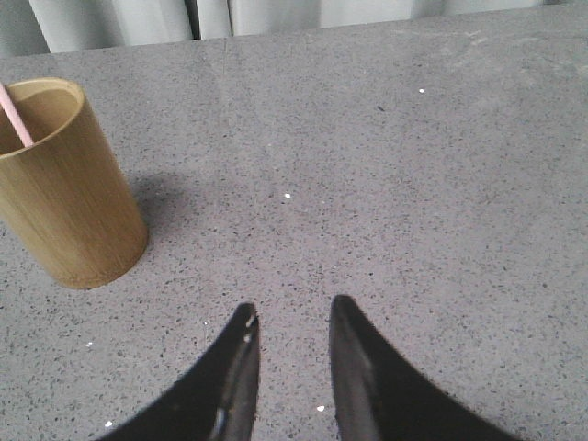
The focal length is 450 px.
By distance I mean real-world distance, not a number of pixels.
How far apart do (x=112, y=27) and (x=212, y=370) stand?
0.64 metres

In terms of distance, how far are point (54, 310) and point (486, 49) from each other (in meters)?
0.52

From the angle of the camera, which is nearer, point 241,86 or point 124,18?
point 241,86

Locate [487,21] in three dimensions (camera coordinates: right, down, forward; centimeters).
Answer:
(24.8, -23.8, 57.6)

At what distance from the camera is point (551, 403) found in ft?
0.85

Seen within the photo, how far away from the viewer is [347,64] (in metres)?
0.53

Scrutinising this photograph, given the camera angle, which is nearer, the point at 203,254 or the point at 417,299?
the point at 417,299

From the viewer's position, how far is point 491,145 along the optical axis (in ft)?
1.36

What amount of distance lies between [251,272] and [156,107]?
0.830 ft

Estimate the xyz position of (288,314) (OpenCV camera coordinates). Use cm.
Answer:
(-0.1, 7.2, 31.1)

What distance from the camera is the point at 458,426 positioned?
0.06 m

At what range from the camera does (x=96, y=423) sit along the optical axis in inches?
10.64

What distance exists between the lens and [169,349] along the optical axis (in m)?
0.30

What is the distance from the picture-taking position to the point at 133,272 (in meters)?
0.34

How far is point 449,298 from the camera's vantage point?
12.26 inches

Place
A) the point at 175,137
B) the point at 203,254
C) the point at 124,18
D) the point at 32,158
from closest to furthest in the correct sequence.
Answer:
1. the point at 32,158
2. the point at 203,254
3. the point at 175,137
4. the point at 124,18

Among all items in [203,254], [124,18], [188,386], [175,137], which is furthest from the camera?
[124,18]

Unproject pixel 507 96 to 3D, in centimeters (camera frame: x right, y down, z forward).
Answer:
(22.1, -11.6, 46.6)

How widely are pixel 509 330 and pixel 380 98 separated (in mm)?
273

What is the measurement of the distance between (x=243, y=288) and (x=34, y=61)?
459 mm

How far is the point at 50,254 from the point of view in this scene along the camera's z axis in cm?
30.0

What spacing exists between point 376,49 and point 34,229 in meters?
0.43

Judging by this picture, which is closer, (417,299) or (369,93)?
(417,299)
